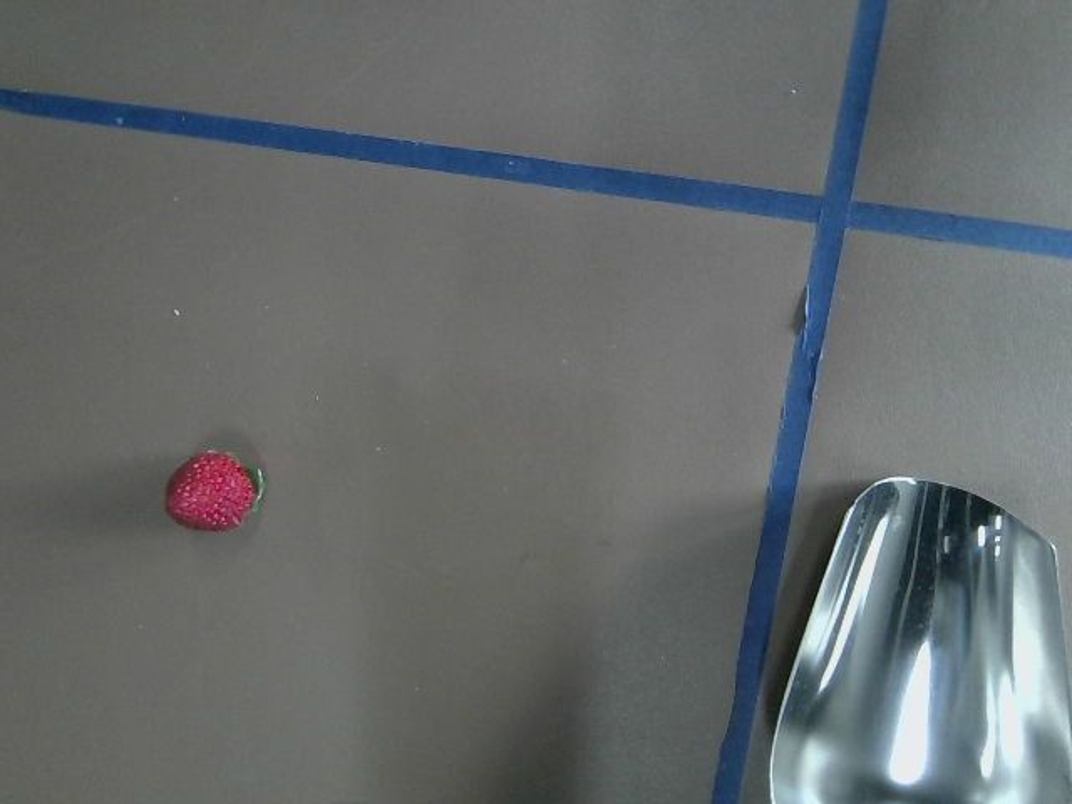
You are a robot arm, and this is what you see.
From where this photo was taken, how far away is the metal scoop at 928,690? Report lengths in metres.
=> 0.270 metres
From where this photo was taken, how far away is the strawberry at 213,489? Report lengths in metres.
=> 0.293 metres
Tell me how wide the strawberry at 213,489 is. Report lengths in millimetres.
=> 30 millimetres
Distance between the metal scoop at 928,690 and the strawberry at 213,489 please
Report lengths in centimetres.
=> 26.9 centimetres
